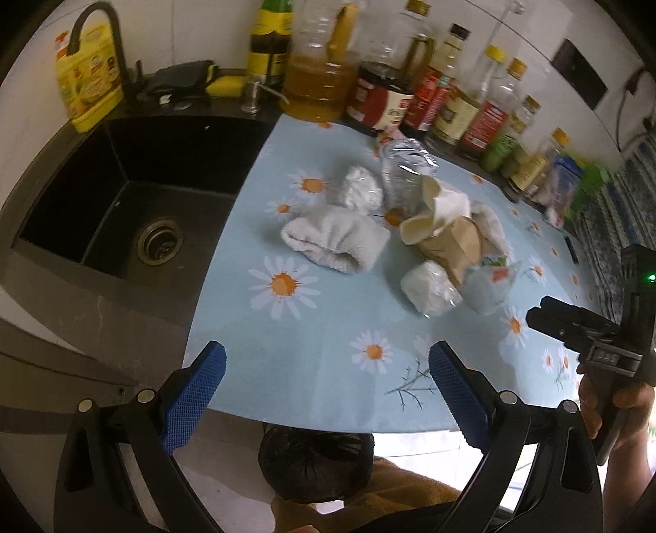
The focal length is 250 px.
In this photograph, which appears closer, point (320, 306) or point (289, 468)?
point (320, 306)

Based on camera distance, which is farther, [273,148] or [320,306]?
[273,148]

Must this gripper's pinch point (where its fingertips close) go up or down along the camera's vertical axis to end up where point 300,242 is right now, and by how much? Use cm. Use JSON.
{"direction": "up", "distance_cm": 6.2}

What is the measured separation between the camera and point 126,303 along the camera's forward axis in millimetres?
187

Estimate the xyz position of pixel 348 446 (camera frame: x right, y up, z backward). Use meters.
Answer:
(0.047, -0.427, -0.524)

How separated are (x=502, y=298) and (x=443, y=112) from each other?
32.9 cm

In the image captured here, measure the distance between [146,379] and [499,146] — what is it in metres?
0.654

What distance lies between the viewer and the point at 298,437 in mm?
555

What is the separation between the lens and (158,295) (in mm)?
200

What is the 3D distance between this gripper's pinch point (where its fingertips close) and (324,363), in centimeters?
9.0

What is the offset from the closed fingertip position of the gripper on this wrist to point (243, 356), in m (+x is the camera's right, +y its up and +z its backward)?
(-0.072, -0.034, -0.066)

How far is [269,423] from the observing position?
18.0 cm

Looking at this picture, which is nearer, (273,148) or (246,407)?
(246,407)

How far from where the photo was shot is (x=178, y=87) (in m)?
0.324

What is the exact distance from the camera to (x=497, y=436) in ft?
0.163

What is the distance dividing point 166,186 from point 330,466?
0.773 m

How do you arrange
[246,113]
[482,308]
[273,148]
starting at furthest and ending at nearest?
[246,113] > [273,148] > [482,308]

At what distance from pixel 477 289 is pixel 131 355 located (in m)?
0.368

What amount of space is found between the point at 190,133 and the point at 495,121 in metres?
0.567

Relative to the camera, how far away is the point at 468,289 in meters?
0.271

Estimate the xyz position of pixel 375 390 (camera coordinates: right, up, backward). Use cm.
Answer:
(4.1, -10.4, -20.8)

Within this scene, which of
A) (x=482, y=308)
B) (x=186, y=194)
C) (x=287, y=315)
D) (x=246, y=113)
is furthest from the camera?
(x=186, y=194)

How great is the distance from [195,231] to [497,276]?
0.509 m

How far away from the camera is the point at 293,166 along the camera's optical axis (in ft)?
1.002

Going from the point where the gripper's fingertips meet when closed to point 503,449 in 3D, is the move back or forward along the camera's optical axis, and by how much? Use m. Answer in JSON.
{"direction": "back", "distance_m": 0.087}

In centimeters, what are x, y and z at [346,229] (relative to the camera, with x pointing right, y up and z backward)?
(1.5, 3.9, -22.1)

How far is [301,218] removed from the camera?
0.221 meters
